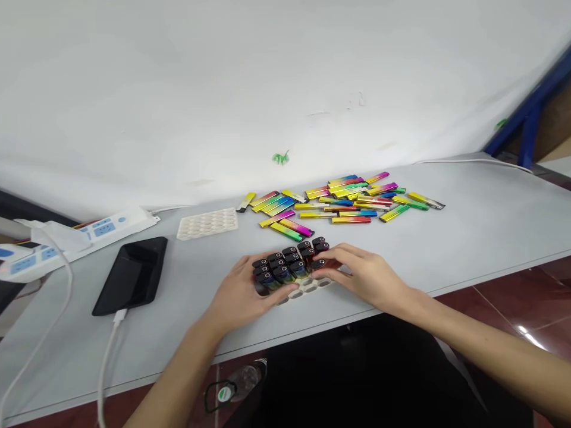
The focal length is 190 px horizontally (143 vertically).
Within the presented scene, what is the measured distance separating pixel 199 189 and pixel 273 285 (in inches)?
13.93

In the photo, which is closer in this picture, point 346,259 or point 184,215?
point 346,259

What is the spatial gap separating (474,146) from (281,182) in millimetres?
600

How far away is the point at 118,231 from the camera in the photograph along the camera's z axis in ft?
1.53

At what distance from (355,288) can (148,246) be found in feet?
1.36

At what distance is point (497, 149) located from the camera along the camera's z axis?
471mm

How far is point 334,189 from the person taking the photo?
1.449ft

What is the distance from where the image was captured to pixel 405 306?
19.2 cm

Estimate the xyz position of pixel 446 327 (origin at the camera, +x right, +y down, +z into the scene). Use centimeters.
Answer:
(17.4, 16.2, 17.5)

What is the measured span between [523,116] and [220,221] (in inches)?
31.89

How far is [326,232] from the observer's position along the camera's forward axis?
14.57 inches

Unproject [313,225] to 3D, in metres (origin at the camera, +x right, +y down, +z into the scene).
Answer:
(0.060, 0.031, 0.387)

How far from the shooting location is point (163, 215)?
1.673ft

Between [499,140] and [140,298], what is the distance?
3.139ft

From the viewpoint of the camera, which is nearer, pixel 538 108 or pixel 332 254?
pixel 332 254

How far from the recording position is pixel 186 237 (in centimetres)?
43.2

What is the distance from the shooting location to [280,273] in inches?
9.91

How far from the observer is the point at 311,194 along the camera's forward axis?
0.46 meters

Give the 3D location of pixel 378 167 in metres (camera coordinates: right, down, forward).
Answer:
(0.264, -0.174, 0.497)

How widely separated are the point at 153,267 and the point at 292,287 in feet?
0.90

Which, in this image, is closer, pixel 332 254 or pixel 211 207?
pixel 332 254
